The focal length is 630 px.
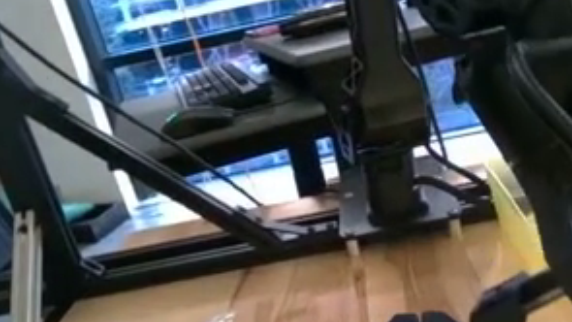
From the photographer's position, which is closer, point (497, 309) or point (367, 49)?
point (497, 309)

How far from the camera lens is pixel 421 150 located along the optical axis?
2.394 feet

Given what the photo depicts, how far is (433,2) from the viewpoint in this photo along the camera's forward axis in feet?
1.098

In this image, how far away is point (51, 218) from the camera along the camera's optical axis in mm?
671

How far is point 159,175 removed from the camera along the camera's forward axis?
653mm

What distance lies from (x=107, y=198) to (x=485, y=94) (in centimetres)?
363.8

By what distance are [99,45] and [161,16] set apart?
1.282ft

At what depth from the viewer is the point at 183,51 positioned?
3.686m

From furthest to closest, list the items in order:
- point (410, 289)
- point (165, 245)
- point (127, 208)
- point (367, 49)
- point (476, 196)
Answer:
point (127, 208) → point (165, 245) → point (476, 196) → point (367, 49) → point (410, 289)

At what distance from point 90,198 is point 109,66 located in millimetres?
756

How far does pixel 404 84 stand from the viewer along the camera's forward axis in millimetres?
593

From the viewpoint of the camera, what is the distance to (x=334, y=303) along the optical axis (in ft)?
1.795

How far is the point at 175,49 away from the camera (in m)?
3.689

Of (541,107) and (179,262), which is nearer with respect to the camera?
(541,107)

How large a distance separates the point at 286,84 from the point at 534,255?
0.751 m

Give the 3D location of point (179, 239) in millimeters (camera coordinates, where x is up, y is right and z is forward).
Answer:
(-92, -121, 745)

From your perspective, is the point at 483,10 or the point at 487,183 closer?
the point at 483,10

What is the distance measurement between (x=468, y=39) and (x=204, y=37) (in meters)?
3.441

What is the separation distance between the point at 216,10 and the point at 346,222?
3.116 m

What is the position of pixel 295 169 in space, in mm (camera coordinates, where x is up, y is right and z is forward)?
(-16, 20, 1070)

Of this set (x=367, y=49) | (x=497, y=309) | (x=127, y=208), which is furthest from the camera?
(x=127, y=208)

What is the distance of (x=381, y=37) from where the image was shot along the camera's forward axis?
578 mm

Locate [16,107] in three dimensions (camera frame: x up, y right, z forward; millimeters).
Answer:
(48, -251, 638)
